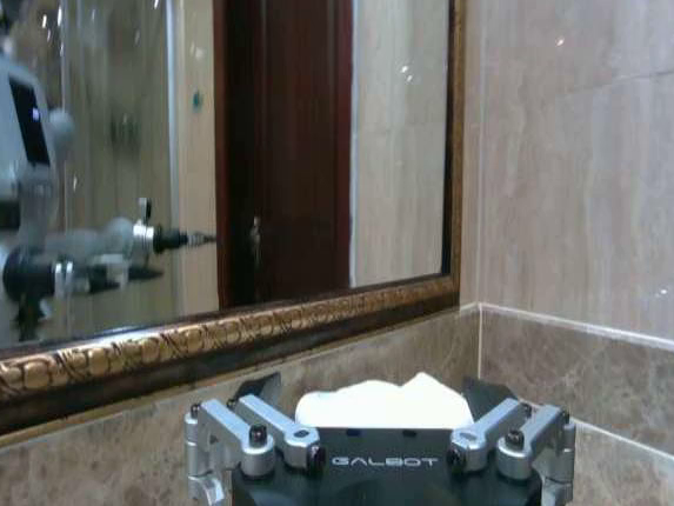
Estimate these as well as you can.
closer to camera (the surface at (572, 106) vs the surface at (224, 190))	The surface at (572, 106).
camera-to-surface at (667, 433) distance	50.7 cm.
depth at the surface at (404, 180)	85.6 cm.
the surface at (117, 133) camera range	207.1 cm.
